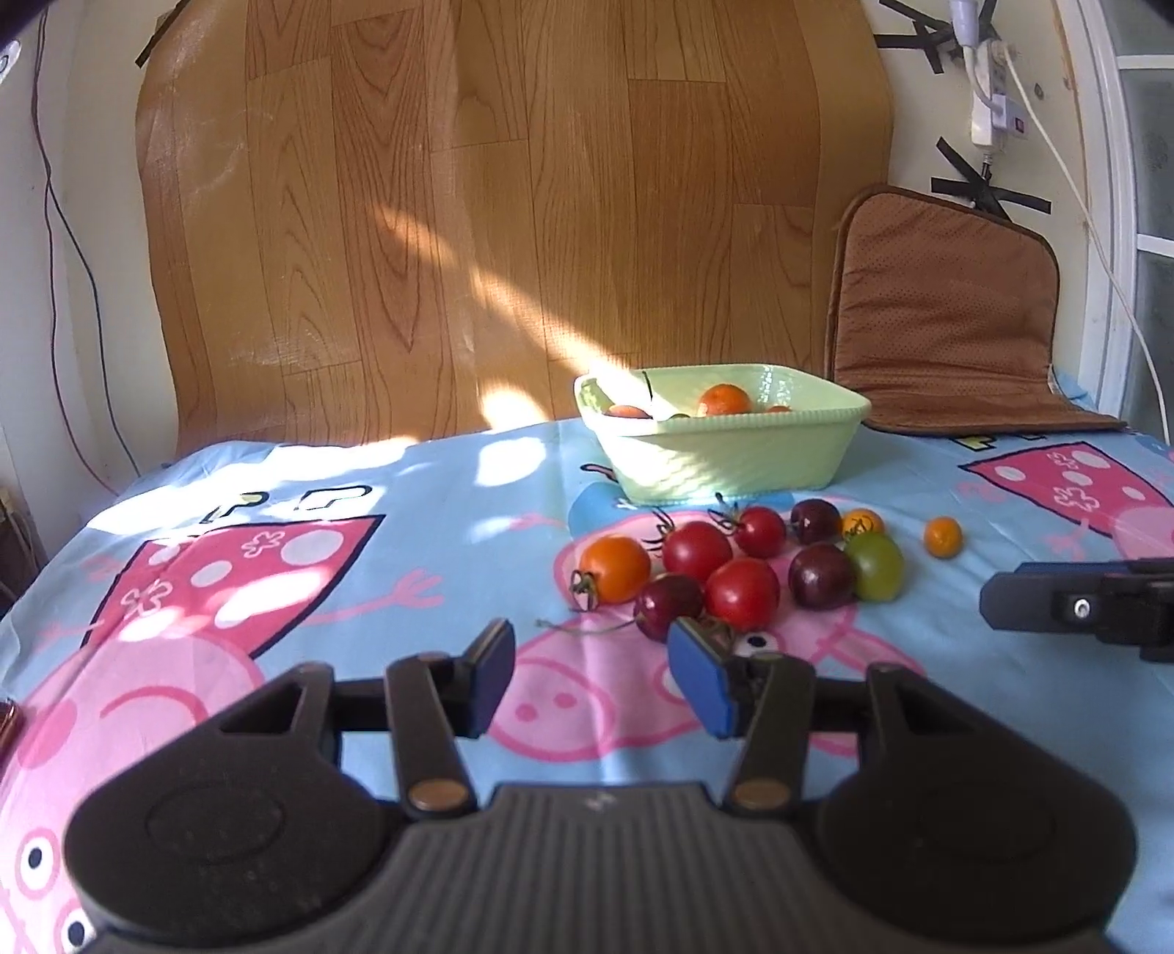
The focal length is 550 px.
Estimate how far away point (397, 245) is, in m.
0.43
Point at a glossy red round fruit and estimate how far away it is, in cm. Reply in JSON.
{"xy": [743, 594], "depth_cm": 19.7}
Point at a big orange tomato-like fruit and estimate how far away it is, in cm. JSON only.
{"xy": [615, 566], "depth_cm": 22.2}
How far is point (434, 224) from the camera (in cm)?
42.3
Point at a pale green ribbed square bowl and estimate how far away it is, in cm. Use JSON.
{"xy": [722, 448], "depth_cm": 28.3}
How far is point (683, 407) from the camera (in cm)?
43.0
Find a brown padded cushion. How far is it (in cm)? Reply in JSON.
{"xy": [946, 315], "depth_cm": 48.6}
